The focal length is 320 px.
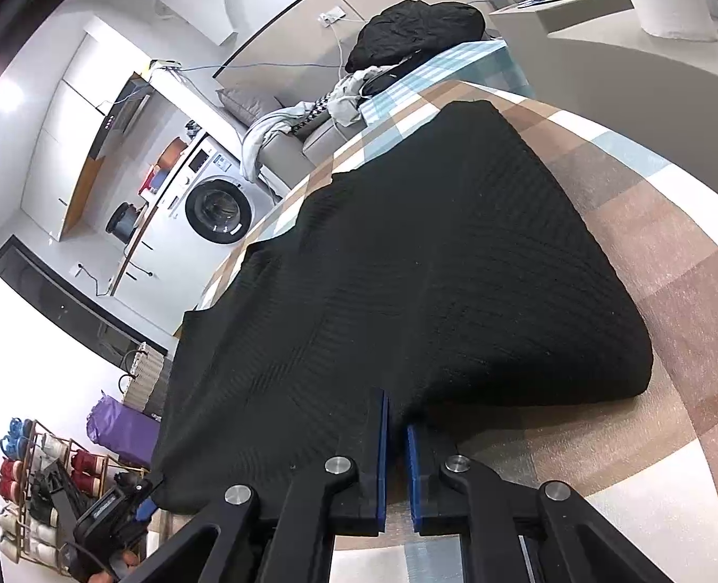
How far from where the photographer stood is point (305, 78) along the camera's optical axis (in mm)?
2241

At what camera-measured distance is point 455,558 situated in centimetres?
10.1

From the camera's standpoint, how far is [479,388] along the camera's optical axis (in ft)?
0.37

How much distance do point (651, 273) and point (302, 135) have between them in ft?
6.95

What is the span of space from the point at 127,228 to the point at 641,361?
3.43m

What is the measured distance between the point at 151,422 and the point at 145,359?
39.3cm

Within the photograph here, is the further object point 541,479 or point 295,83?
point 295,83

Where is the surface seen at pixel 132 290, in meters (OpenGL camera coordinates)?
(-2.466, 0.072, -2.868)

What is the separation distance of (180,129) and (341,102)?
187.3 cm

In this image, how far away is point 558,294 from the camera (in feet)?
0.35

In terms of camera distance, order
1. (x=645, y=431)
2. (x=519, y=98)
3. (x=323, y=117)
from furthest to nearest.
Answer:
(x=323, y=117)
(x=519, y=98)
(x=645, y=431)

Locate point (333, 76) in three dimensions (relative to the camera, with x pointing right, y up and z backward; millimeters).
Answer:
(-252, 1785, -2238)

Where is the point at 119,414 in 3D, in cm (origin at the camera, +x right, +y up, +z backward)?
(-141.9, -65.7, -139.1)

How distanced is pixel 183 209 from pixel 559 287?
8.937ft

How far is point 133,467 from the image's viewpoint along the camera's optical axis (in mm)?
1368

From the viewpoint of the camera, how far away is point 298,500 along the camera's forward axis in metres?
0.07

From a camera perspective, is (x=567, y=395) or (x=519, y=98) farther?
(x=519, y=98)

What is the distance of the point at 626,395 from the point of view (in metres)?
0.09

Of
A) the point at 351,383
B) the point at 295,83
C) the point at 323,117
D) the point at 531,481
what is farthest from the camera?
the point at 295,83

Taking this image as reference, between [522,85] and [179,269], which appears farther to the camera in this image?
[179,269]

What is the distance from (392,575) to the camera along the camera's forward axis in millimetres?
112

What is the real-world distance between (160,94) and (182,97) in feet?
3.23

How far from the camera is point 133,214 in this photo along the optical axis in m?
2.53
